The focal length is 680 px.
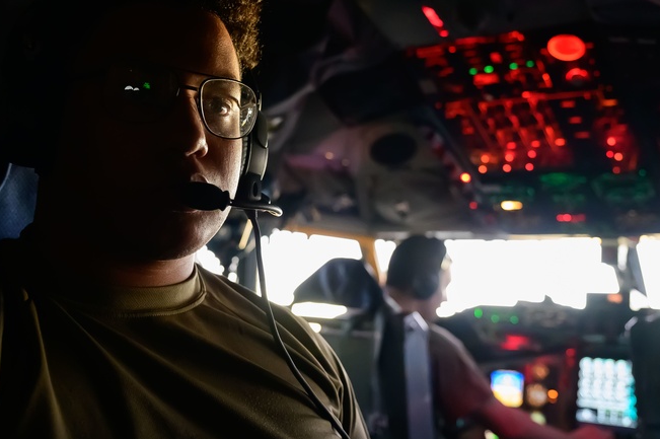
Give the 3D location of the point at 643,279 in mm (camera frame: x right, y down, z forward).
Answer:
(1627, 311, 3440)

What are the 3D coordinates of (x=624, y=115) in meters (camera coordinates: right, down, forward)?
(1.18, -0.42, 2.67)

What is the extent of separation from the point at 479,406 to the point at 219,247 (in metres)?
1.24

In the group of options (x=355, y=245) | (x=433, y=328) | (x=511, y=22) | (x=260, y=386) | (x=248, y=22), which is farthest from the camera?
(x=355, y=245)

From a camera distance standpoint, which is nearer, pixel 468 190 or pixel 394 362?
pixel 394 362

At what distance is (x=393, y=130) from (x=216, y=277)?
231 centimetres

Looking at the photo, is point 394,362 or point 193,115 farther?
point 394,362

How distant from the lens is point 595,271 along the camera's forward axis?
3.63 m

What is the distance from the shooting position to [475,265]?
4112 millimetres

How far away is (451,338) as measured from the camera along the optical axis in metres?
2.89

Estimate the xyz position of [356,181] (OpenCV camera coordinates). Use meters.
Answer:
(0.15, -0.22, 3.93)

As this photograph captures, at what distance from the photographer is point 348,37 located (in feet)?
8.76

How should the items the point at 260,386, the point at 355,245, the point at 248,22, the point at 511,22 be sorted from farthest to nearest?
the point at 355,245
the point at 511,22
the point at 248,22
the point at 260,386

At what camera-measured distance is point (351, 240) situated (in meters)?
4.33

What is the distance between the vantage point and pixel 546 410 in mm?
3214

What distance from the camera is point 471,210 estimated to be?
3.51 meters

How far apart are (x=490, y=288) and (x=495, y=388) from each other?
85 cm

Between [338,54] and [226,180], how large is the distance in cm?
176

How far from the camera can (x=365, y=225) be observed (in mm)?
4171

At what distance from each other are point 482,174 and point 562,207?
429 mm

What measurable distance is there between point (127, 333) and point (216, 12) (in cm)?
58

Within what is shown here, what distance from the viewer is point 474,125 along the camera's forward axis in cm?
305

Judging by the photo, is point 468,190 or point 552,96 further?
point 468,190
